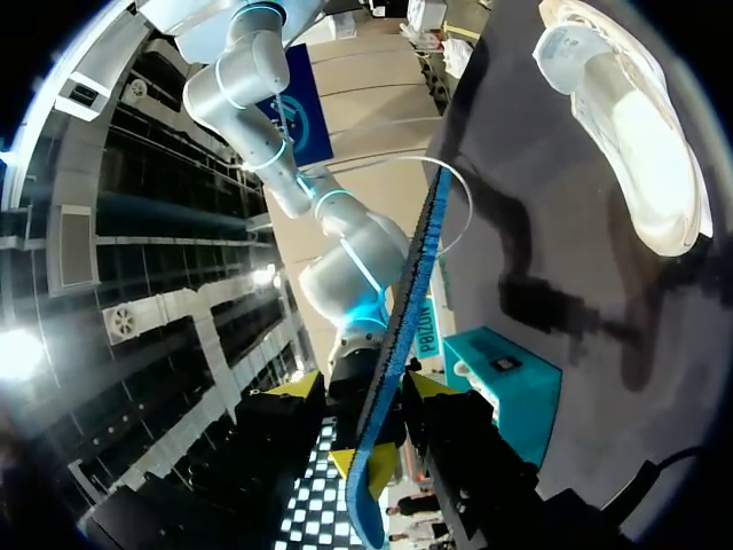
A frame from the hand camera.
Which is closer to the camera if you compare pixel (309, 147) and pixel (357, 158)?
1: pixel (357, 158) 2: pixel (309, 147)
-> 2
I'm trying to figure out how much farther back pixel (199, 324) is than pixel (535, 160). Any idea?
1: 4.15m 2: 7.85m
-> 1
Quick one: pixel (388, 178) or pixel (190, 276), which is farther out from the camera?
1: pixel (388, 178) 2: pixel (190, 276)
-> 2
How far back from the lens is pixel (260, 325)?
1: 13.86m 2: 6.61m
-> 2
